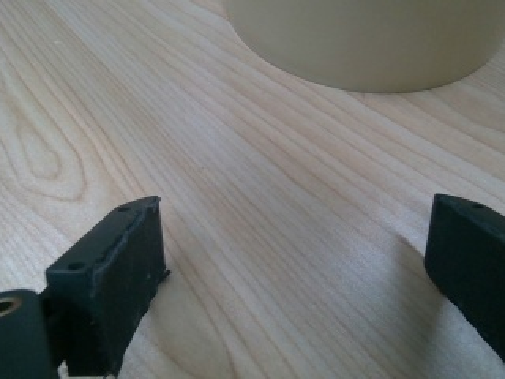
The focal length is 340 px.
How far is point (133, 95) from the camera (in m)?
0.135
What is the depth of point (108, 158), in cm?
12.0
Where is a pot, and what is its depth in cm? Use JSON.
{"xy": [373, 40], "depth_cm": 11.4}
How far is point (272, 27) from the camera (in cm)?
12.9
